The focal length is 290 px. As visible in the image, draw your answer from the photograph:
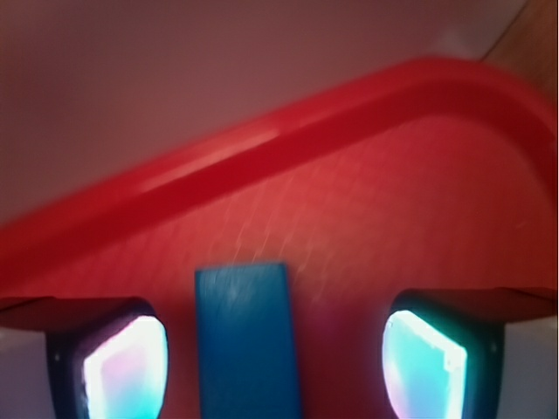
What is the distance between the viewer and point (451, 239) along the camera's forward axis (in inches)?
4.45

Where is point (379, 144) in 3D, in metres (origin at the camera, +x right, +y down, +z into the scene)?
(0.048, -0.029, 0.120)

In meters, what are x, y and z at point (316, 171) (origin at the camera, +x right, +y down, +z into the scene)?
(0.021, -0.017, 0.117)

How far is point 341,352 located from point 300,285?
0.029 meters

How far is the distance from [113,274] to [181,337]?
0.118ft

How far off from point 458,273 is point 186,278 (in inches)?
4.22

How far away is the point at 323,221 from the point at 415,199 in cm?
3.9

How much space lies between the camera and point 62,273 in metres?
0.110

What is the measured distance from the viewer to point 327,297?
109 millimetres

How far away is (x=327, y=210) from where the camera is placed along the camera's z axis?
4.52 inches

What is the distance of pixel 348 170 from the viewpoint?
0.118 m

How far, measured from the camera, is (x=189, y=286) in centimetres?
10.9

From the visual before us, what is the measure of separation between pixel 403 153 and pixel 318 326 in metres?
0.079

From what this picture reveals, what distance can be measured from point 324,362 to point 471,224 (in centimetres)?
8.1

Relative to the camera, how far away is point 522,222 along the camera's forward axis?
115mm

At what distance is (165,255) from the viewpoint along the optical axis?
4.38 inches

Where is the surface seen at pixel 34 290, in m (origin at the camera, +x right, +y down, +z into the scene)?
(-0.093, 0.031, 0.109)

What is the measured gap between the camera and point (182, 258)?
11.1 cm
